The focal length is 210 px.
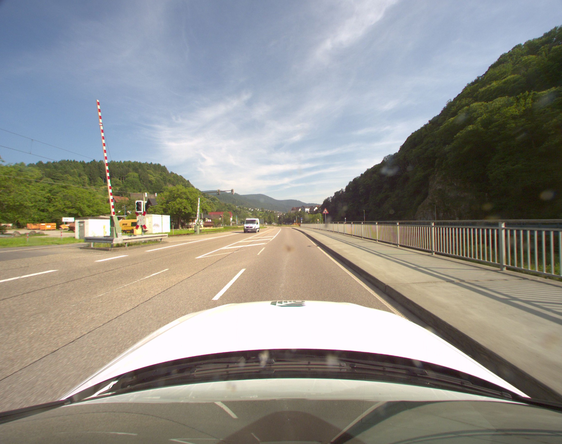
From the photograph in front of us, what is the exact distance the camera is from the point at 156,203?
54.5 metres

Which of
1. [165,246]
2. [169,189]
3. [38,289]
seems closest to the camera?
[38,289]

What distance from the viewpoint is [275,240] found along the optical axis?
58.7ft

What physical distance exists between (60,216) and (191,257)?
2737 inches

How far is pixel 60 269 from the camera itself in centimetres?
719

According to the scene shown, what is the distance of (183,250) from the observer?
12107 mm

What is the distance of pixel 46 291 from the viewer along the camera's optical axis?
4.85 metres

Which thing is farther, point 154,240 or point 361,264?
point 154,240

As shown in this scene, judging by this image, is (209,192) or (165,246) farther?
(209,192)

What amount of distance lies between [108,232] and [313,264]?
29.7 metres

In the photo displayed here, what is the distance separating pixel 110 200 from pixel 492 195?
90.7m

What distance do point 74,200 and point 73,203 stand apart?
3.23 metres

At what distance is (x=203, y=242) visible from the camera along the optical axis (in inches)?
647

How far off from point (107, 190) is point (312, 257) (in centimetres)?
1315

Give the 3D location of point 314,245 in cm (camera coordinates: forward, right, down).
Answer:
(1375, 197, 157)

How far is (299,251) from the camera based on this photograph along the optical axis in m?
10.8

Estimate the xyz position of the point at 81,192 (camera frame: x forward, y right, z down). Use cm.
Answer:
(5839, -5643, -763)

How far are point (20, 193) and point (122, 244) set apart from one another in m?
34.6

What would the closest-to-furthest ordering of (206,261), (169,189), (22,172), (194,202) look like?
(206,261)
(22,172)
(194,202)
(169,189)

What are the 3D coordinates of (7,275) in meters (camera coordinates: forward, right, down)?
(6.31, -8.32, 1.63)

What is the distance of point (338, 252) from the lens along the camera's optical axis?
9.05 meters

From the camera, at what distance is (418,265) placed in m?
5.97

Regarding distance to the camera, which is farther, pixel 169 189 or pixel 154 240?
pixel 169 189
